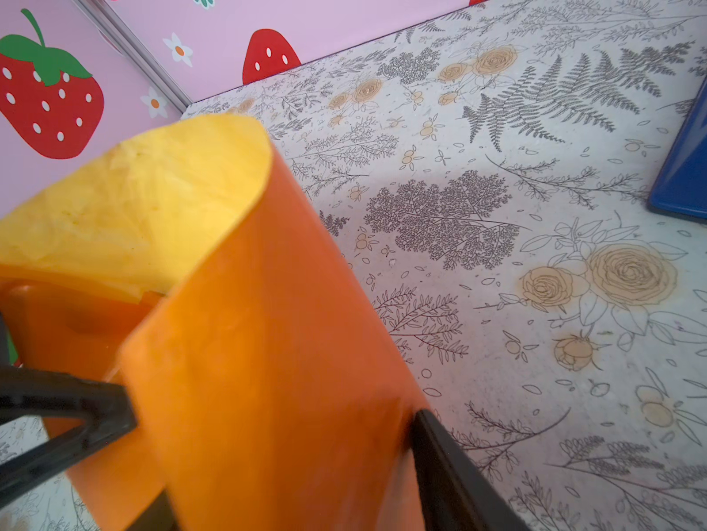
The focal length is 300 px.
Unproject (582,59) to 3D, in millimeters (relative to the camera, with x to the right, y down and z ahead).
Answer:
(200, -170, 275)

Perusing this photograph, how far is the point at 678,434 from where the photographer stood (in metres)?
0.156

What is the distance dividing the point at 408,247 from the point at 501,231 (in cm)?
7.0

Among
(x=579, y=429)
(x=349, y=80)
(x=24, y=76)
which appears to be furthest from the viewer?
(x=24, y=76)

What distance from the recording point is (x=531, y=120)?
0.268 meters

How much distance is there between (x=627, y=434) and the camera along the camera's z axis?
162 millimetres

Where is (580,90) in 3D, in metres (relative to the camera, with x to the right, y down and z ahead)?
(0.189, -0.138, 0.262)

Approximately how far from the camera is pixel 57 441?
3.55 inches

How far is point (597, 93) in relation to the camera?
0.836ft

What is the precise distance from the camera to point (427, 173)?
0.287m

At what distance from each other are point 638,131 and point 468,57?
0.185 metres

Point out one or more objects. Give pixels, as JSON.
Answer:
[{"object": "paper", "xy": [253, 344]}]

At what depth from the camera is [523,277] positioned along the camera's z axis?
8.39 inches

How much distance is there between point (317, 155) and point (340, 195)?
8.4 cm

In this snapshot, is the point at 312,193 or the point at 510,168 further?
the point at 312,193

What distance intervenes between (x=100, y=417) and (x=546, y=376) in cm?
21.7

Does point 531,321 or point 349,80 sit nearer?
point 531,321

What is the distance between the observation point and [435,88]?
33.7cm
